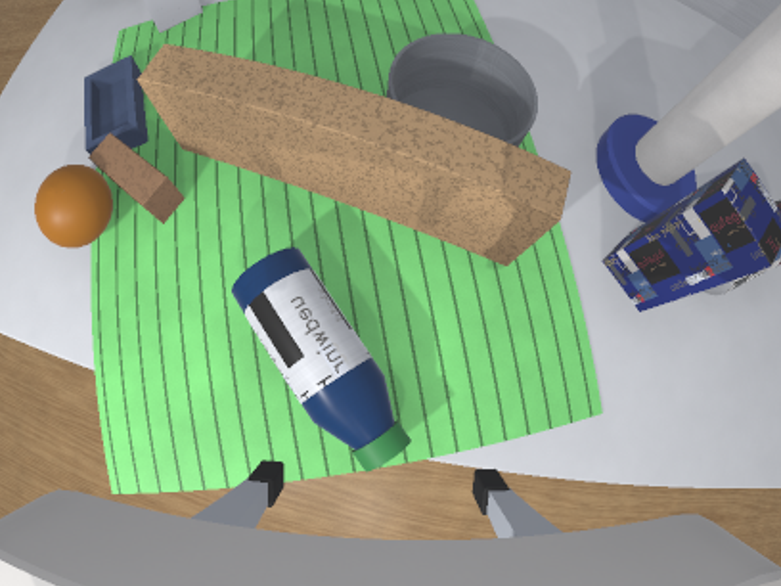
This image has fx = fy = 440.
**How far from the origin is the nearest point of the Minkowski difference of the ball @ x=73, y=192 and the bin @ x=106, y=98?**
2 cm

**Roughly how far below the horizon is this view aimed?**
77 deg

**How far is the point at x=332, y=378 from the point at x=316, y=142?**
12 cm

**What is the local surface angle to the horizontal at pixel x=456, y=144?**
0 deg

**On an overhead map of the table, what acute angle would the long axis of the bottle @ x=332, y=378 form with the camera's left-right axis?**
55 deg

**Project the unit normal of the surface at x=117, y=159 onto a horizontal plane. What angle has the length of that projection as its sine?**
0 deg

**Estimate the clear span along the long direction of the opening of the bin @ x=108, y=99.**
7 cm

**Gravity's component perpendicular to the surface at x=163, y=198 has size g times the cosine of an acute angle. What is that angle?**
89 deg

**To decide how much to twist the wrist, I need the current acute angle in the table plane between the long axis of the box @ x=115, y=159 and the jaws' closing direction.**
34 deg

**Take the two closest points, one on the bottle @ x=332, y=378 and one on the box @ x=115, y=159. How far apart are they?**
8 cm

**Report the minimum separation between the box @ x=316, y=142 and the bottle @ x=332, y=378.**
5 cm

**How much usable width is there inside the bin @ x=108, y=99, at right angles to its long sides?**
3 cm

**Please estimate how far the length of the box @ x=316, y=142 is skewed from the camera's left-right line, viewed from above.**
21 deg

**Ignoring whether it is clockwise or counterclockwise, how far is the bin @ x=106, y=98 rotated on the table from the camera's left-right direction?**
70 deg

